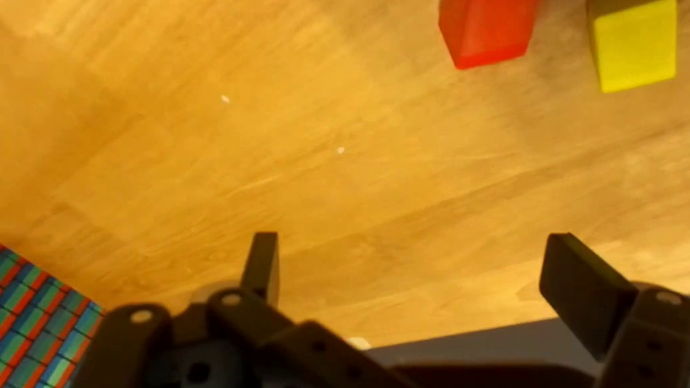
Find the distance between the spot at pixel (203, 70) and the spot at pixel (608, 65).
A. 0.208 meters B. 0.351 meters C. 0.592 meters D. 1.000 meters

A. 0.208 meters

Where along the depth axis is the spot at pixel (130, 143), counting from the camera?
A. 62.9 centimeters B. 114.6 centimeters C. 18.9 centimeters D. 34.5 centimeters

D. 34.5 centimeters

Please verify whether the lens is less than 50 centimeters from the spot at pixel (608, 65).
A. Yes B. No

A. Yes

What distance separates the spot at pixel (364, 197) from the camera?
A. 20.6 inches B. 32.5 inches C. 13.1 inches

C. 13.1 inches

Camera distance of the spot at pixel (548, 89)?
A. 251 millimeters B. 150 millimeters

A. 251 millimeters

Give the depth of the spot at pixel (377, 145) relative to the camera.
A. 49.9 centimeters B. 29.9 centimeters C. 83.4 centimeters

B. 29.9 centimeters

